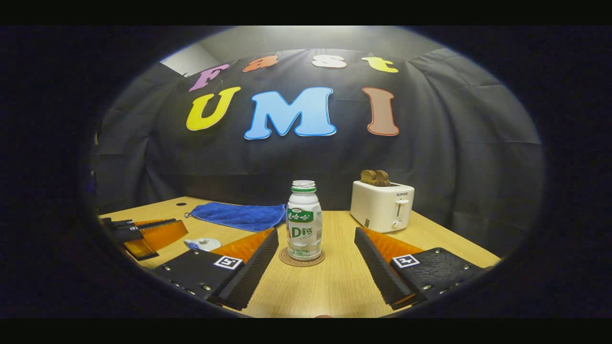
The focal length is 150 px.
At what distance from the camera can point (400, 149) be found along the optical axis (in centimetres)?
47.4

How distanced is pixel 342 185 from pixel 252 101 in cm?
55.3

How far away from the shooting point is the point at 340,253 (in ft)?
0.869

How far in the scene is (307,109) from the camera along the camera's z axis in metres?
0.478

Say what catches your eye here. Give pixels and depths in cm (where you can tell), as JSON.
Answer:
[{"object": "water bottle", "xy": [303, 220]}, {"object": "blue towel", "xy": [239, 216], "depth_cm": 41.2}, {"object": "wooden table", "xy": [330, 287], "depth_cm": 16.3}, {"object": "round coaster", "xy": [302, 263], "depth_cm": 23.0}, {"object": "white toaster", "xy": [382, 206], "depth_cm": 31.3}, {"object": "lid", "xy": [203, 244]}]

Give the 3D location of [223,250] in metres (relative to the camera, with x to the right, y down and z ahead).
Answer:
(-0.065, 0.059, 0.086)

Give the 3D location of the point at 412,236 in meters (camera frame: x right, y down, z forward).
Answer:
(0.297, 0.168, 0.285)

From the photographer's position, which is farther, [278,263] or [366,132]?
[366,132]

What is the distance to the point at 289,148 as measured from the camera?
0.516 m

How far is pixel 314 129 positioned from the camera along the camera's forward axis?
19.42 inches

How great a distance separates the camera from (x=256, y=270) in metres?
0.076

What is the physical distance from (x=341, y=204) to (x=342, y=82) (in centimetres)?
58.3

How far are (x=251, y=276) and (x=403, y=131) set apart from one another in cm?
66.7

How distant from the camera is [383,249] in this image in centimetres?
9.1

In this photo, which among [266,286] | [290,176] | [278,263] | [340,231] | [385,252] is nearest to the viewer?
[385,252]

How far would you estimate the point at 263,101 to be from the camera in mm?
481

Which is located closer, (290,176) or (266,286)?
(266,286)

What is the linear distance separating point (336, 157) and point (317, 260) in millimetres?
393
